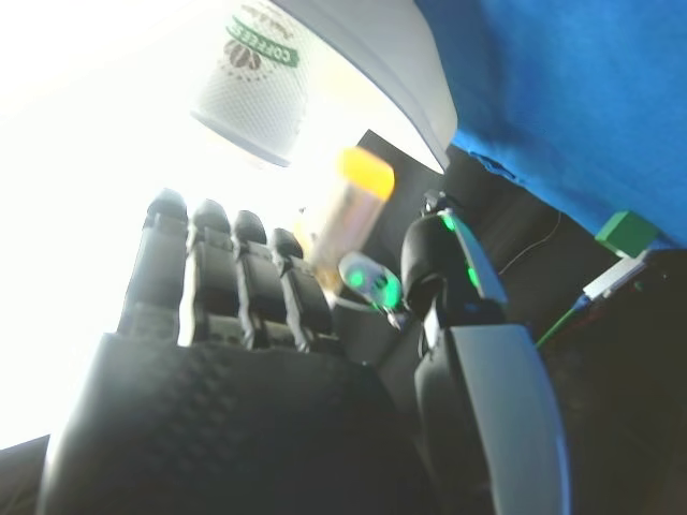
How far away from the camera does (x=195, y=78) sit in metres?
0.21

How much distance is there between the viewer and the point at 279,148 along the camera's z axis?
0.750 feet

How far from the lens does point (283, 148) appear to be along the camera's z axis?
0.23m

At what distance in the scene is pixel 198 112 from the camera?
0.21 metres
